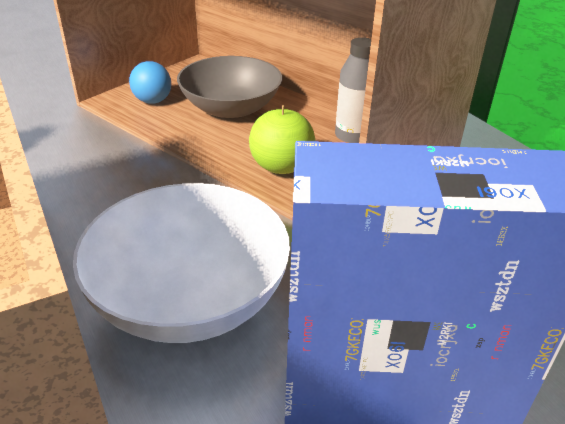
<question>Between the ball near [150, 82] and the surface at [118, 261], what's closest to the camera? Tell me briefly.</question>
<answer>the surface at [118, 261]</answer>
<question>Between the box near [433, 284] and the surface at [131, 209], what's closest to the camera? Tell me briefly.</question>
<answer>the box near [433, 284]</answer>
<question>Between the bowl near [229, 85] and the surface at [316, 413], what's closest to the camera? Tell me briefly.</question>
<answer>the surface at [316, 413]</answer>
